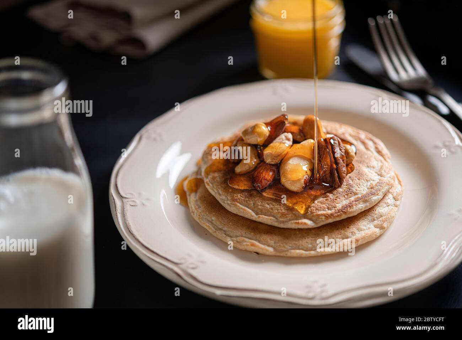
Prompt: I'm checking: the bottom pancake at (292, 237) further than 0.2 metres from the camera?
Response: Yes

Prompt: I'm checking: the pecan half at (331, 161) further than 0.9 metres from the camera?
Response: No

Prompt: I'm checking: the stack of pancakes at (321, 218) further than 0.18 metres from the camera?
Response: Yes

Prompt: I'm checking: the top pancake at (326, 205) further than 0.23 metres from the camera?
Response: Yes

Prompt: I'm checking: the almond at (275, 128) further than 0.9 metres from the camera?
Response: No

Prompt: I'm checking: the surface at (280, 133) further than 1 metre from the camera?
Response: No

